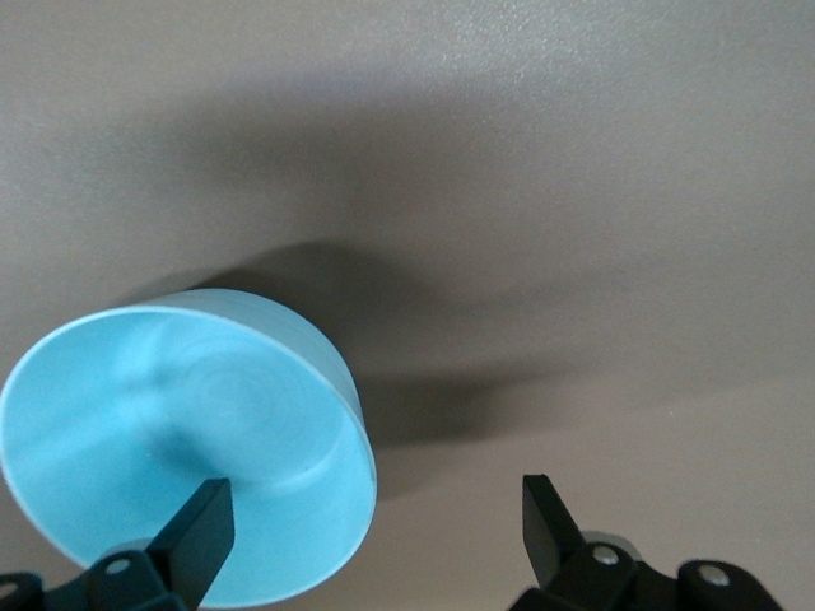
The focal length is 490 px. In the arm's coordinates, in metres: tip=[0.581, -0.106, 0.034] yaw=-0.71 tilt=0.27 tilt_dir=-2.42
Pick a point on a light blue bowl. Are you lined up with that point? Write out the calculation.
Light blue bowl: at (178, 444)
Going straight down, the gripper lands at: (380, 472)
Gap right in the image ~ -0.088 m
Gap up in the image ~ -0.014 m, after correcting for the viewing angle (in raw pixels, the point is above the landing spot)
Image right, in the arm's axes = (cos(yaw), sin(yaw)) = (cos(-0.71), sin(-0.71)) = (0.758, -0.652)
Image up, in the arm's axes = (-sin(yaw), cos(yaw)) = (0.652, 0.758)
Move = gap right * image right + gap up * image up = -0.088 * (0.758, -0.652) + (-0.014) * (0.652, 0.758) = (-0.076, 0.047) m
New position = tip + move = (0.581, -0.106) + (-0.076, 0.047) = (0.505, -0.059) m
Length of the move = sqrt((-0.076)**2 + 0.047**2) = 0.089 m
Lined up (within 0.02 m)? 0.089 >= 0.02, so no
